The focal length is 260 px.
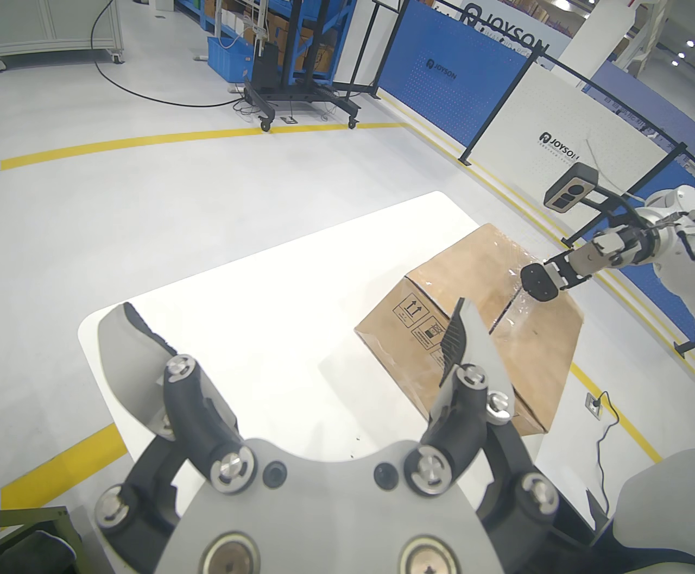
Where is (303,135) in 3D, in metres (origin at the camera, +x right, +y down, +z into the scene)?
(-0.229, -1.281, 2.087)

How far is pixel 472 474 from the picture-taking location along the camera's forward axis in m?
0.389

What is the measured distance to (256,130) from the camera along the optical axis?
189.3 centimetres

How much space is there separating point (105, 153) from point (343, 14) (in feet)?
8.195

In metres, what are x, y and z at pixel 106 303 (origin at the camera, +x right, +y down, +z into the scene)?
(-0.825, 0.040, 0.914)

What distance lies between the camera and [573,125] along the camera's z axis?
82.64 inches

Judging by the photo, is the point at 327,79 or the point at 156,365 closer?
the point at 156,365

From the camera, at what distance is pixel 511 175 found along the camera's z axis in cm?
264.8

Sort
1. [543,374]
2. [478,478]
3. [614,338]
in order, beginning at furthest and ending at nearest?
[614,338], [478,478], [543,374]

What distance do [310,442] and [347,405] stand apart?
2.92 inches

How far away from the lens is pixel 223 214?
52.16 inches

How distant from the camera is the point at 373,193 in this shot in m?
1.907

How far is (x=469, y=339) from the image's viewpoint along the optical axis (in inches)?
4.13

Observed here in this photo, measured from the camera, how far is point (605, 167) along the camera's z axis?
2.054 meters

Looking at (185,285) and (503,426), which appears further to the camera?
(185,285)

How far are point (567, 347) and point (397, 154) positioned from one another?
8.294 ft

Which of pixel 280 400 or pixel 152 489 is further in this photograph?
pixel 280 400

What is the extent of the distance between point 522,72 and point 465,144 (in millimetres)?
781

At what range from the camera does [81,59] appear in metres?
1.766

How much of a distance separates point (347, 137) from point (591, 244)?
2418mm

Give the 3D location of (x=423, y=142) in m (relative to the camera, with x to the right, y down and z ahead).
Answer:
(1.032, -1.675, 2.855)

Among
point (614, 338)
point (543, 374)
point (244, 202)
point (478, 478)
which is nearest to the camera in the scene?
point (543, 374)

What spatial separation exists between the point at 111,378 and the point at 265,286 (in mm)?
383
